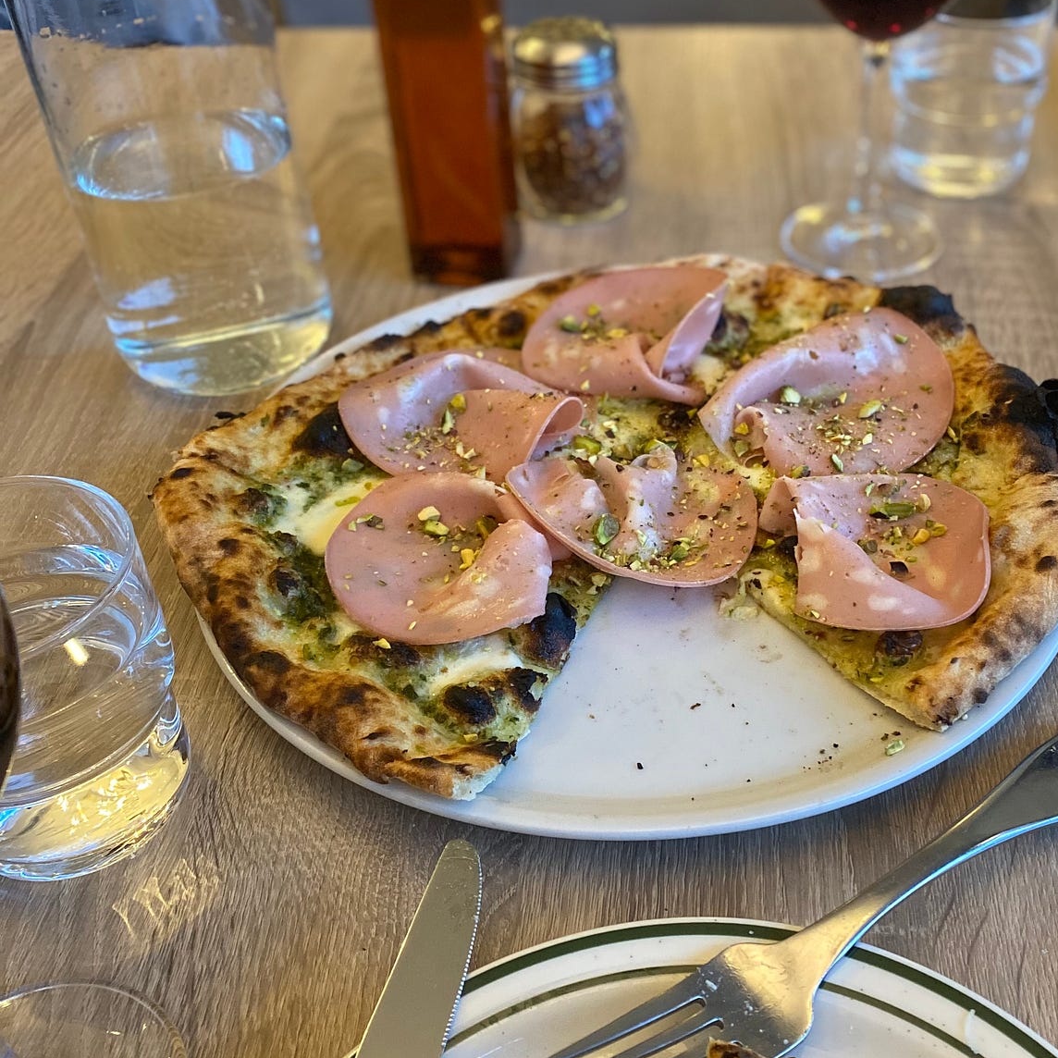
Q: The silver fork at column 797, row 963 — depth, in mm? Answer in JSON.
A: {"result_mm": 429}
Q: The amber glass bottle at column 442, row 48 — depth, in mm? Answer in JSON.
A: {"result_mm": 651}
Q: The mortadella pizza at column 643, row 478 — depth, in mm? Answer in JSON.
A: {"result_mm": 562}
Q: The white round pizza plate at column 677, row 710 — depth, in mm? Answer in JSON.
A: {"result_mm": 504}
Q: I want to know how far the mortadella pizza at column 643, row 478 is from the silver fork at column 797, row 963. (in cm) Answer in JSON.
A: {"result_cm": 18.5}
